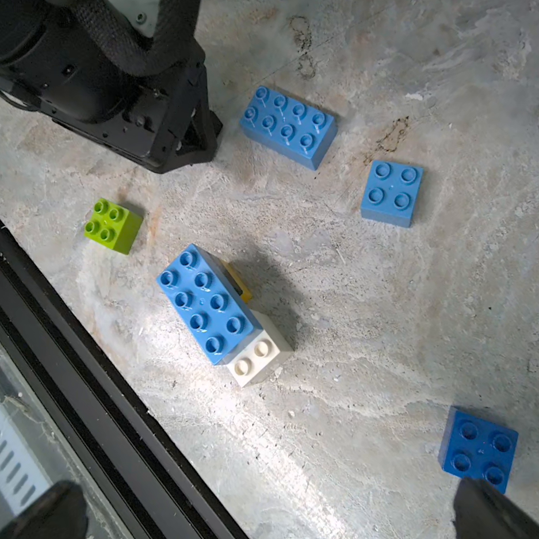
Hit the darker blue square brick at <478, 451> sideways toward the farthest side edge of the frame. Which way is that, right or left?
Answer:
Left.
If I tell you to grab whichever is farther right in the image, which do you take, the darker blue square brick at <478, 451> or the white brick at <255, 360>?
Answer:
The darker blue square brick.
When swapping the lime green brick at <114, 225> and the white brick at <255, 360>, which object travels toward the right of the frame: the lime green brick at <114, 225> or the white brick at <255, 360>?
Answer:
The lime green brick.
